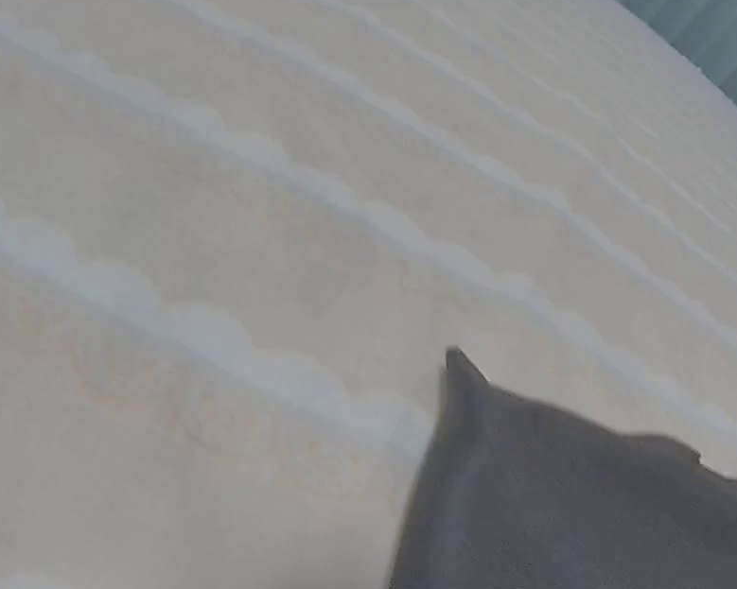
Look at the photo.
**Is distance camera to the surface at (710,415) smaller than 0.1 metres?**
No.

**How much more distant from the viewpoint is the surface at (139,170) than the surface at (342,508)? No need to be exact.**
0.05 metres.

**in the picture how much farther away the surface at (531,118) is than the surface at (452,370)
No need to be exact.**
0.15 metres.

